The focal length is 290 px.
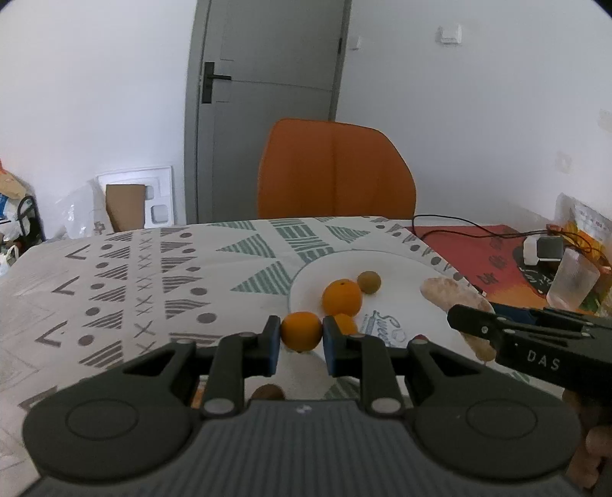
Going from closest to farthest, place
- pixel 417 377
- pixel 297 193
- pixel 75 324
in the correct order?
1. pixel 417 377
2. pixel 75 324
3. pixel 297 193

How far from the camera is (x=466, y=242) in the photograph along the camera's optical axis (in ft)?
1.72

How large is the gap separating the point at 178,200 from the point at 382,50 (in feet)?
4.49

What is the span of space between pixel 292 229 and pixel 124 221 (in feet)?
4.43

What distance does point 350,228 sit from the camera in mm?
486

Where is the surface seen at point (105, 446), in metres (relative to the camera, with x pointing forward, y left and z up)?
(0.037, 0.041, -0.039)

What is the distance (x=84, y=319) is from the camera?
0.22 m

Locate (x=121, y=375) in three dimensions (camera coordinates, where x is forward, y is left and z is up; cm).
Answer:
(6.2, 5.1, -3.3)

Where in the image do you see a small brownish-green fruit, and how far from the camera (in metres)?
(369, 282), 0.312 metres

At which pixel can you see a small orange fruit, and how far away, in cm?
(301, 330), 13.3 cm

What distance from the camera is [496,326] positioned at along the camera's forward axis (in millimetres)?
146

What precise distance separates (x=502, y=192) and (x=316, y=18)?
1383mm

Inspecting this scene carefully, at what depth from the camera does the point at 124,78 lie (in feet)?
3.41

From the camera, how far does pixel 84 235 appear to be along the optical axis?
1136 mm

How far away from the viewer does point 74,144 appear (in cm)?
108.5

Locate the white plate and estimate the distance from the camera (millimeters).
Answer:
[402, 267], 332 millimeters

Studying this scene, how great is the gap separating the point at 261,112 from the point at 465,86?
1071mm

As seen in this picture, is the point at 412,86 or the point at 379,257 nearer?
the point at 379,257

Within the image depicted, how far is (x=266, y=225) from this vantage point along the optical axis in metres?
0.45

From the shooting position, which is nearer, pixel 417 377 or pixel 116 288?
pixel 417 377
